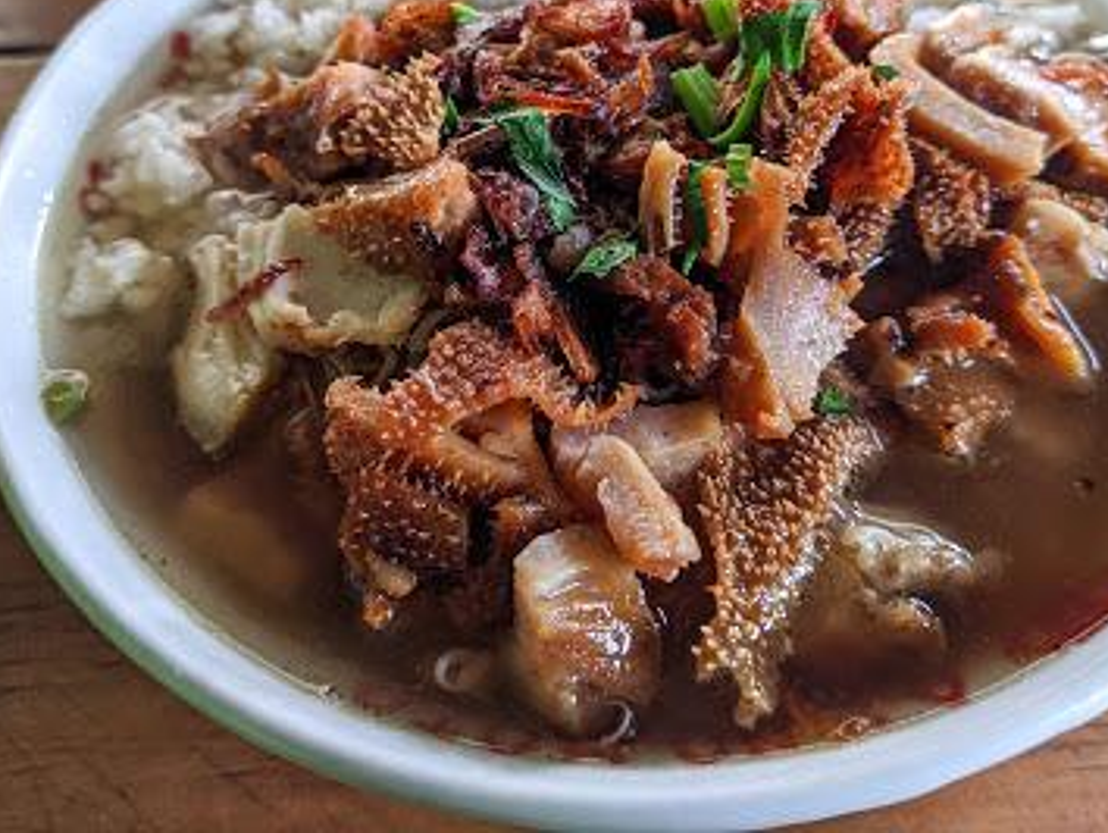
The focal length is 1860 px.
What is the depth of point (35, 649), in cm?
27.5
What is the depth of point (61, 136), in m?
0.316
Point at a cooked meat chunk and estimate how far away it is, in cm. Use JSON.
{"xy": [771, 546], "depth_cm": 25.9}
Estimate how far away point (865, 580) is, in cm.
26.4
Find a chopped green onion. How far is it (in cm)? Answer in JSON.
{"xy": [536, 158], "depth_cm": 28.2}
